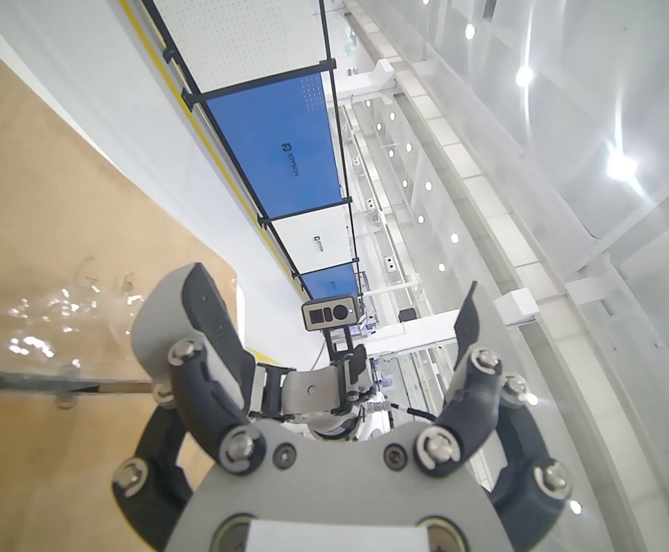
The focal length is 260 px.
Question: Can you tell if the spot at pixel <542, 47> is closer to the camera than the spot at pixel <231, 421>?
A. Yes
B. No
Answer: B

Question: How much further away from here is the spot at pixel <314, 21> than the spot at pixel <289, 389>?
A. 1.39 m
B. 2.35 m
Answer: A

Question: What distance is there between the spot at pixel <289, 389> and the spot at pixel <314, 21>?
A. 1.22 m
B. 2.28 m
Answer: B

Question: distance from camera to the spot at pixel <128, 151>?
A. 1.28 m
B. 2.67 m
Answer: A

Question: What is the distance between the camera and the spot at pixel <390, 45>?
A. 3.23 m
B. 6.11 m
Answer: B

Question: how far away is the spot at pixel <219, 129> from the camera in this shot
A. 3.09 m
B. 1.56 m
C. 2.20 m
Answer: C

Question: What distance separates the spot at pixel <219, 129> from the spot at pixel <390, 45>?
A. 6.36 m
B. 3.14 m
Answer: A

